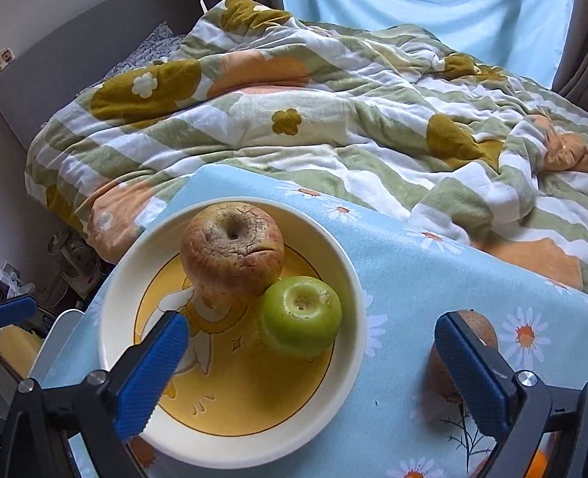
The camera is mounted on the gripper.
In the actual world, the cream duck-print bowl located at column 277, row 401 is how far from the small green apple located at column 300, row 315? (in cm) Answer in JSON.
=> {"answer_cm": 6.8}
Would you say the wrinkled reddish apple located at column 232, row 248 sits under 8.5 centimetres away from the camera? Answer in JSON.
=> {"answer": false}
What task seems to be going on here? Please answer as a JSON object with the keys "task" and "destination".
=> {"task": "gathering fruit", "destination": "cream-rimmed dish"}
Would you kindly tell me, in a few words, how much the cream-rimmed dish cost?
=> Sorry, I can't tell its price.
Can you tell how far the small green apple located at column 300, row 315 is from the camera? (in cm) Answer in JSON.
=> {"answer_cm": 15.9}
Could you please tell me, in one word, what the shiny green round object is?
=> Apple
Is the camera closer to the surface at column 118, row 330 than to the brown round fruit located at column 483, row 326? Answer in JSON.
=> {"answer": false}
